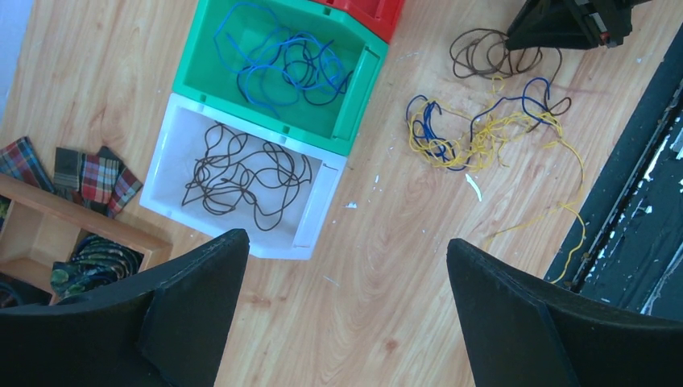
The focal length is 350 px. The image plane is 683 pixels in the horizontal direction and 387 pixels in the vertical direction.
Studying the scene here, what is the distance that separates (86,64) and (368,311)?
18.44 inches

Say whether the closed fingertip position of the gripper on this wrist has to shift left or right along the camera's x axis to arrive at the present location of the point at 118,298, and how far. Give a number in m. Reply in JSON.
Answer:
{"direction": "left", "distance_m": 0.048}

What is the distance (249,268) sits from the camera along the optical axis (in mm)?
430

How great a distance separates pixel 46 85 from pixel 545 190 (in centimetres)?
62.4

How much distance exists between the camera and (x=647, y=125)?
35.3cm

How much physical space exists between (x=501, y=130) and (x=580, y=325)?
1.130ft

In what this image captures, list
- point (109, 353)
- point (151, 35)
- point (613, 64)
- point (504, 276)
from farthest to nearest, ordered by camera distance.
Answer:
point (151, 35)
point (613, 64)
point (504, 276)
point (109, 353)

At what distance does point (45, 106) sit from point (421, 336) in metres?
0.560

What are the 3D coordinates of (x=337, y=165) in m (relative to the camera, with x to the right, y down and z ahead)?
(-0.011, -0.033, 0.362)

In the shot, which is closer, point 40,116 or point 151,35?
point 151,35

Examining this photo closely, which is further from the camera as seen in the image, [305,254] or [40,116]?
[40,116]

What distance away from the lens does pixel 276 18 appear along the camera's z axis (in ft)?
1.194

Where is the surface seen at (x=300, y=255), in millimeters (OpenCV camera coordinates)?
(-51, 63, 376)

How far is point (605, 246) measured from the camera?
368mm

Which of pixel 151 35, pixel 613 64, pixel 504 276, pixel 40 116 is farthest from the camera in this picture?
pixel 40 116

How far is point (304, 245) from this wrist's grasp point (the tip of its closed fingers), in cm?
23.3

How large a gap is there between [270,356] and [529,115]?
0.414m

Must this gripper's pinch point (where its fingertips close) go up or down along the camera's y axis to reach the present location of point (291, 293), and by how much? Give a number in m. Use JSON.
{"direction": "down", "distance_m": 0.099}

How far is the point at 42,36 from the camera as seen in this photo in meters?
0.441

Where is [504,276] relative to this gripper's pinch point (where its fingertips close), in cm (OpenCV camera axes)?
(4.5, 0.4, -5.2)

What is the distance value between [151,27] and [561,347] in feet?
1.666

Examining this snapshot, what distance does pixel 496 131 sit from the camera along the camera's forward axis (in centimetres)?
37.2

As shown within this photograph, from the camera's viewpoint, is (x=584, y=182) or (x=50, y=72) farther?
(x=50, y=72)

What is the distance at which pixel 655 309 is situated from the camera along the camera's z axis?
36.0 centimetres

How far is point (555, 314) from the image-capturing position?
0.072m

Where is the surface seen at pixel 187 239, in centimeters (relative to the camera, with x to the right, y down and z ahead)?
(-20.3, 5.3, 43.8)

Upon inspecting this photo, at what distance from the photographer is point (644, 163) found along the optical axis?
1.168 ft
